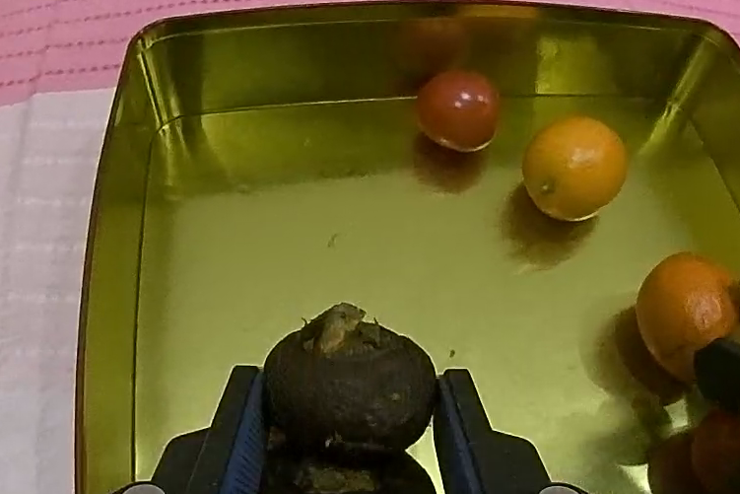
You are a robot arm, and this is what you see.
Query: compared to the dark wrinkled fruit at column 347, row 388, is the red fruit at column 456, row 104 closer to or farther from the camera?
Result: farther
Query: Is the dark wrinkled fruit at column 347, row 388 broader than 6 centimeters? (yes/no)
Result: No
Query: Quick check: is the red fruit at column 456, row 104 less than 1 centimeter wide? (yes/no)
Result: No
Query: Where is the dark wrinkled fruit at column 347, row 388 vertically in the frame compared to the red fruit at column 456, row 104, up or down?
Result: down
